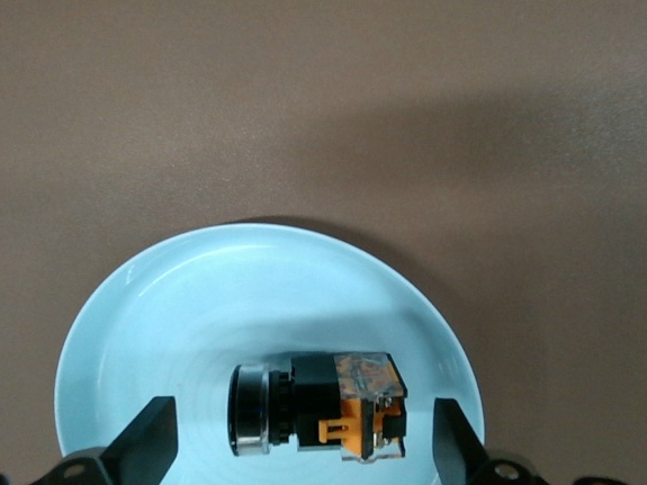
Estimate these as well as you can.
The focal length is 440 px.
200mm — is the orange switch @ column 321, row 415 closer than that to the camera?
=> Yes
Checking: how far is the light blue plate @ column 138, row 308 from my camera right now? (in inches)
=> 7.4in
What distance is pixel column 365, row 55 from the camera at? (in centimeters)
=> 17.1cm
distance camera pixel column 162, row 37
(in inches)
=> 7.0in
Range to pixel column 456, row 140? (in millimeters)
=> 173mm
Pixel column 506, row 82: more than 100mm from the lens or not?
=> Yes
